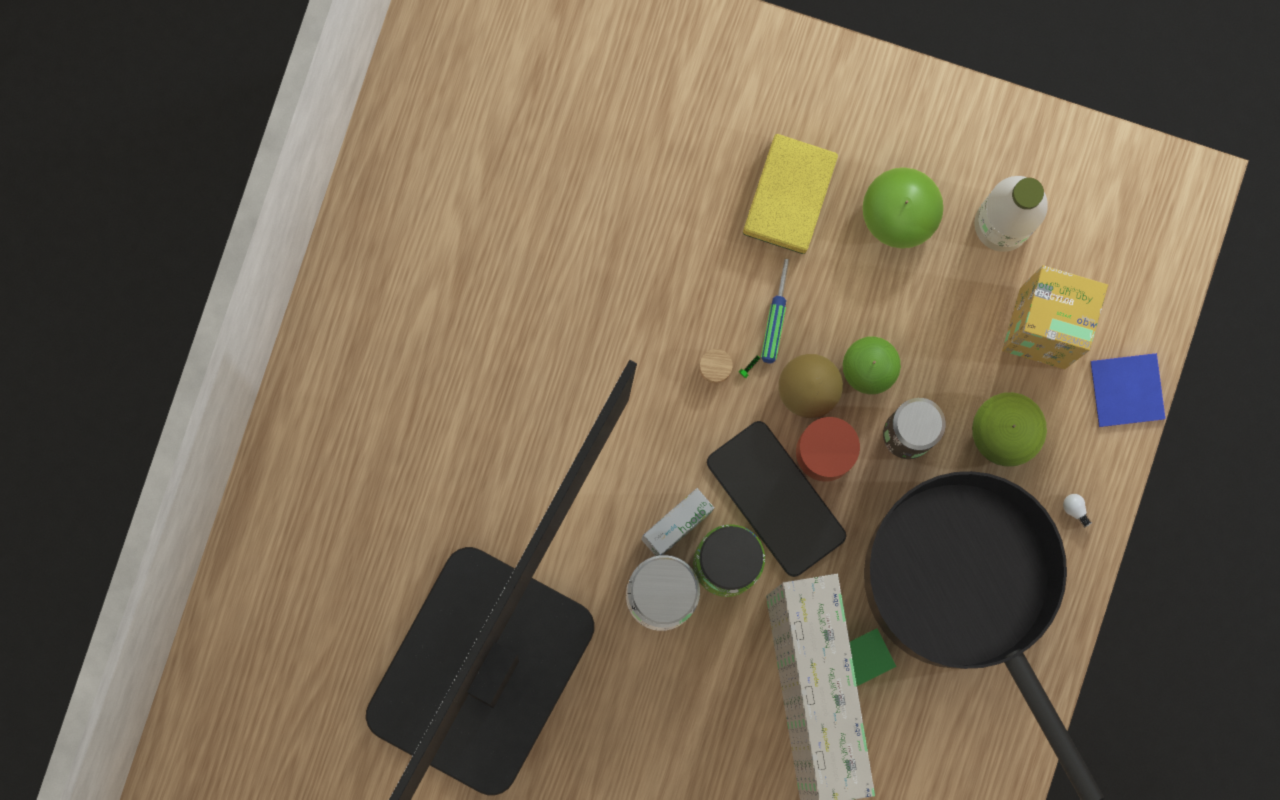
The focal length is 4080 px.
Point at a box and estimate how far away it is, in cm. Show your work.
Position in the image: (677, 523)
Endpoints: (649, 548), (705, 499)
Span in the image = sqrt((705 - 649)^2 + (548 - 499)^2) = 74 px
Actual span ≈ 7.6 cm
Depth = focal length * actual span / span in the image = 4080 * 7.6 / 74 = 419.0 cm
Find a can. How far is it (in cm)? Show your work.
Position in the image: (914, 428)
Endpoints: (896, 410), (931, 446)
Span in the image = sqrt((931 - 896)^2 + (446 - 410)^2) = 50 px
Actual span ≈ 5.0 cm
Depth = focal length * actual span / span in the image = 4080 * 5.0 / 50 = 408.0 cm
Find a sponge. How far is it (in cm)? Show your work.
Position in the image: (790, 194)
Endpoints: (773, 244), (807, 143)
Span in the image = sqrt((807 - 773)^2 + (244 - 143)^2) = 107 px
Actual span ≈ 11.2 cm
Depth = focal length * actual span / span in the image = 4080 * 11.2 / 107 = 427.1 cm
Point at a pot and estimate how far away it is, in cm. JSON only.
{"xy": [974, 587], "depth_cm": 423.6}
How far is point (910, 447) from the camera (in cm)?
412.0
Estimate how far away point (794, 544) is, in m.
4.23
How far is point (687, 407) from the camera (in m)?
4.25
